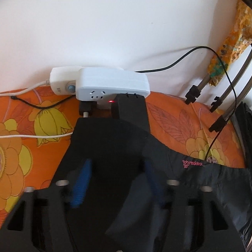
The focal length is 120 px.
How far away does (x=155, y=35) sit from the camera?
145mm

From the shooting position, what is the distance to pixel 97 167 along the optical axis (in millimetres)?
114

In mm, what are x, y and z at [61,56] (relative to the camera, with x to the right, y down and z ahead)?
(-106, -119, 156)

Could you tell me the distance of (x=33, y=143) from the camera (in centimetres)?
13.5

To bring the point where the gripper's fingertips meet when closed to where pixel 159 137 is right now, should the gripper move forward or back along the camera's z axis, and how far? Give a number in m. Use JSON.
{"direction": "forward", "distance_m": 0.061}

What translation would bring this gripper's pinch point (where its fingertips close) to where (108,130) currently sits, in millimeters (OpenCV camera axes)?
(-10, -34, 2)

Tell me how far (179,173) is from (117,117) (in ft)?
0.38

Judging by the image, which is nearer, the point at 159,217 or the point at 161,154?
the point at 159,217

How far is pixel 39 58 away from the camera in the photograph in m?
0.14

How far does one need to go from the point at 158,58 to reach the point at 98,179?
20.5cm

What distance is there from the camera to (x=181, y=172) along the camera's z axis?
0.15 meters

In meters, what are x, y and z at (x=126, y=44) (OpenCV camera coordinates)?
(0.003, -0.128, 0.159)

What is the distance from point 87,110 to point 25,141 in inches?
4.38

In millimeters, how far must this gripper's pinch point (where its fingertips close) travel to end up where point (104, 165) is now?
18

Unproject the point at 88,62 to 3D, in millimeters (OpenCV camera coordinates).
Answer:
(-62, -109, 176)

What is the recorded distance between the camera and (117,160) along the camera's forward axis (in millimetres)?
122

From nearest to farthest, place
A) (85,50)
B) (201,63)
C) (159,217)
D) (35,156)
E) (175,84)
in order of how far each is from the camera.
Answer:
(159,217), (35,156), (85,50), (201,63), (175,84)

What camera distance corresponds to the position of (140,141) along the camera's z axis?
13.2 cm

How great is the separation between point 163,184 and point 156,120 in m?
0.14

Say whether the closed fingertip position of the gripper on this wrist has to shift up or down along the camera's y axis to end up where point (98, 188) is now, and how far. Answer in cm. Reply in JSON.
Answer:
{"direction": "down", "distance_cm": 2.3}

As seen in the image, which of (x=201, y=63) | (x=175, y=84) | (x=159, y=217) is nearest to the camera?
(x=159, y=217)

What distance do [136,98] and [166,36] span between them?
12.4 cm

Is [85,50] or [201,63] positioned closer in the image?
[85,50]

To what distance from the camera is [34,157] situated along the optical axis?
0.412ft

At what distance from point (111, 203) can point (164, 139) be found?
0.13m

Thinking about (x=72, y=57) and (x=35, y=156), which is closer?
(x=35, y=156)

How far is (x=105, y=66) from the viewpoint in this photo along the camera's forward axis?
0.19 metres
